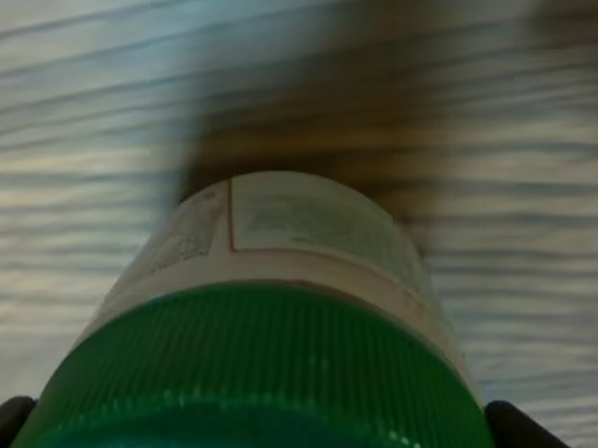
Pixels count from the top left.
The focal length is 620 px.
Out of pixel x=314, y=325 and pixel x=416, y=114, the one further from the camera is pixel x=416, y=114.
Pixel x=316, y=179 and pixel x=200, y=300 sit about 2.6 inches from each other.
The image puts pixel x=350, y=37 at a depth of 5.1 inches.
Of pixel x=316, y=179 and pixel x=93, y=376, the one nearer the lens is pixel x=93, y=376.
